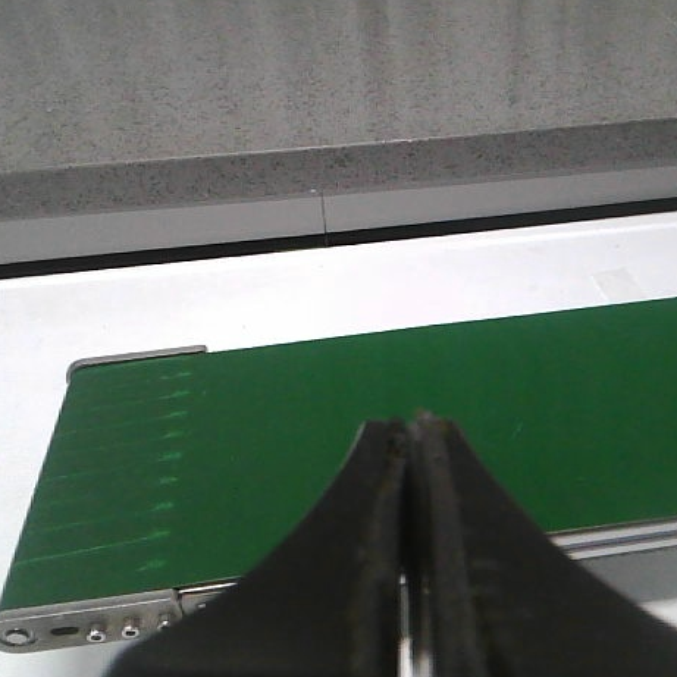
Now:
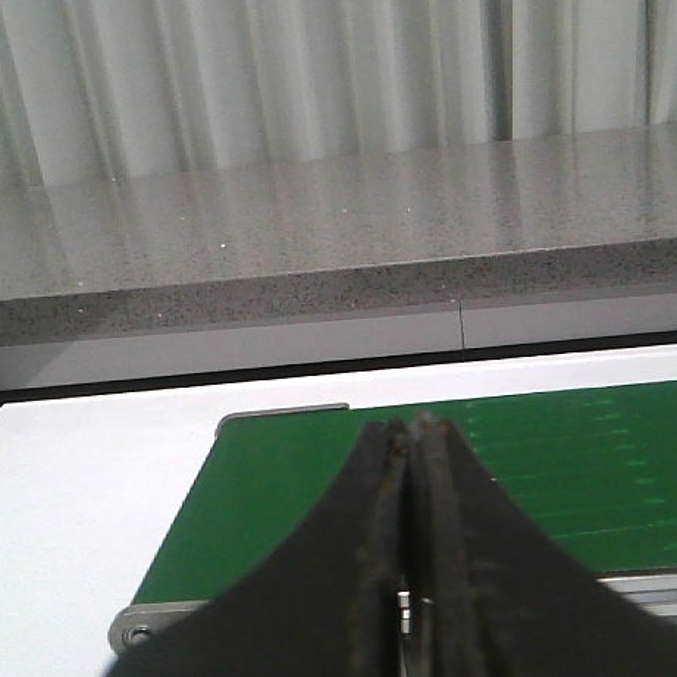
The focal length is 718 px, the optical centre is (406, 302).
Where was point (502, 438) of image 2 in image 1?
[360, 387]
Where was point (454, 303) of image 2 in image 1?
[314, 192]
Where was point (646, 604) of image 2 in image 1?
hidden
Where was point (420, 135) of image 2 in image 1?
out of view
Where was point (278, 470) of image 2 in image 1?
[139, 432]
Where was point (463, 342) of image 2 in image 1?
[324, 226]
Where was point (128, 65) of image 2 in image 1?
out of view
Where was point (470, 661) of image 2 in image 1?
on the gripper
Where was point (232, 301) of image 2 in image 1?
[68, 191]
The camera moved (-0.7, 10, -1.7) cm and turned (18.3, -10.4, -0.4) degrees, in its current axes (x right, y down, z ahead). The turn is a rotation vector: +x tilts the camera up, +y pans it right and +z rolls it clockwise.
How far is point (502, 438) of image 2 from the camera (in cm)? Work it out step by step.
In image 1: (360, 387)
Lens distortion: small
Without the rotation = (360, 387) rotated by (-18.3, 10.4, 0.4) degrees = (492, 639)
Disparity in y = 639 - 438 = 201 px
Pixels from centre = 639 - 302 = 337 px
Depth = (focal length * move down - pixels from centre * move ahead) / disparity = (718 * 10 - 337 * (-1.7)) / 201 = (7180 - (-572.9)) / 201 = 7752.9 / 201 = 38.6 cm
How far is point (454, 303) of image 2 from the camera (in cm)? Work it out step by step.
In image 1: (314, 192)
Lens distortion: small
Without the rotation = (314, 192) rotated by (-18.3, 10.4, 0.4) degrees = (446, 424)
Disparity in y = 424 - 303 = 121 px
Pixels from centre = 424 - 302 = 122 px
Depth = (focal length * move down - pixels from centre * move ahead) / disparity = (718 * 10 - 122 * (-1.7)) / 121 = (7180 - (-207.4)) / 121 = 7387.4 / 121 = 61.1 cm
